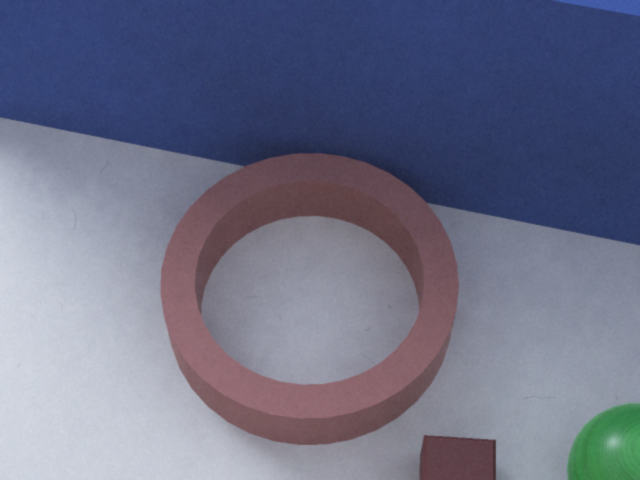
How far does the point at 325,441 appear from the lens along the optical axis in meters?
0.412

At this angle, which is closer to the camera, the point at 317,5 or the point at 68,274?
the point at 317,5

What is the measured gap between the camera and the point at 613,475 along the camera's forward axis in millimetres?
370

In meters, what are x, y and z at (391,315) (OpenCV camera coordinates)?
(0.025, 0.026, 0.438)

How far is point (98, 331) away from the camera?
43.5 centimetres

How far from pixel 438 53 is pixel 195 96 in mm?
95

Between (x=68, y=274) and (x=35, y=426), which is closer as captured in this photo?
(x=35, y=426)

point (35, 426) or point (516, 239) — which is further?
point (516, 239)

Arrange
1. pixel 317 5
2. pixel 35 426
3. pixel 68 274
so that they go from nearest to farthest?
pixel 317 5, pixel 35 426, pixel 68 274

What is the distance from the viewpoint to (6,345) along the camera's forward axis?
0.433 m

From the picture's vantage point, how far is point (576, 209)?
441 millimetres

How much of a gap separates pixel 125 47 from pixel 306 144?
0.236 ft

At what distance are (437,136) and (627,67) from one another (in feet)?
0.246

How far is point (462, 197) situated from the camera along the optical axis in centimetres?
45.1

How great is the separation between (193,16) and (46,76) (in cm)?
7.7

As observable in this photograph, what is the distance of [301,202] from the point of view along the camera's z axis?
449 millimetres

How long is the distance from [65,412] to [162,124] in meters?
0.109

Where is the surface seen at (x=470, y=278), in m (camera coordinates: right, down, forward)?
(0.053, 0.014, 0.445)

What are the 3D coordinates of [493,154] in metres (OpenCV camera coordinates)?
(0.058, -0.029, 0.424)

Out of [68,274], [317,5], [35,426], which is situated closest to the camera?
[317,5]

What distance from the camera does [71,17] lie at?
0.413 meters

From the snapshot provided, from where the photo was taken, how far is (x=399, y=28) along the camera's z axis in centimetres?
37.9

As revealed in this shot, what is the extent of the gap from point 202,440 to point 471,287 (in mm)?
108
